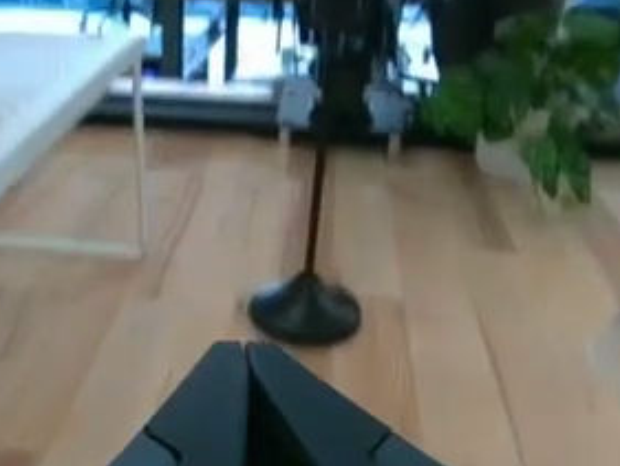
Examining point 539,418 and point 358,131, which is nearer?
point 539,418

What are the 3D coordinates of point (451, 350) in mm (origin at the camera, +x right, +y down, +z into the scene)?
(82, 70, 447)

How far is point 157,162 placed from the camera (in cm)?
68.4

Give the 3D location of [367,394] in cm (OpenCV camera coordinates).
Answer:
(3.0, 8.8, 40.1)

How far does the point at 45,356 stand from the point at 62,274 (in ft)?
0.308

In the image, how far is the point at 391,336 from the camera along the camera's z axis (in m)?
0.453

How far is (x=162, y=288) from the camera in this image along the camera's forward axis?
47.7 cm

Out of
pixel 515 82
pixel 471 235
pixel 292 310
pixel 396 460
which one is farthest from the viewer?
pixel 515 82

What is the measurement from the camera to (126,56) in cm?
40.7

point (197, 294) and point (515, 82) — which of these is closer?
point (197, 294)

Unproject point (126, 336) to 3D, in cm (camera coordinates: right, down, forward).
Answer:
(-11.2, 6.3, 42.3)

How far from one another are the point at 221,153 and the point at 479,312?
33.1 cm

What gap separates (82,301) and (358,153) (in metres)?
0.374

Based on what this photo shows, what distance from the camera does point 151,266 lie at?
504mm

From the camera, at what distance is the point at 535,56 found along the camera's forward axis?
0.669m

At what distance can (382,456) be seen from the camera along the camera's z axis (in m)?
0.071

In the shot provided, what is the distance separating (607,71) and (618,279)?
213mm

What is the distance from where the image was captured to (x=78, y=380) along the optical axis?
1.252 feet

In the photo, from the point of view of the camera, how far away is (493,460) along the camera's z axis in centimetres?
36.6

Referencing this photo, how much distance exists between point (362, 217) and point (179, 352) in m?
0.240

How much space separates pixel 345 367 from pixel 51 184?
1.131 feet

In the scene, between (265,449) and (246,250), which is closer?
(265,449)

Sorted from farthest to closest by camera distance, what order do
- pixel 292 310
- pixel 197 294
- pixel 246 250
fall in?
pixel 246 250
pixel 197 294
pixel 292 310
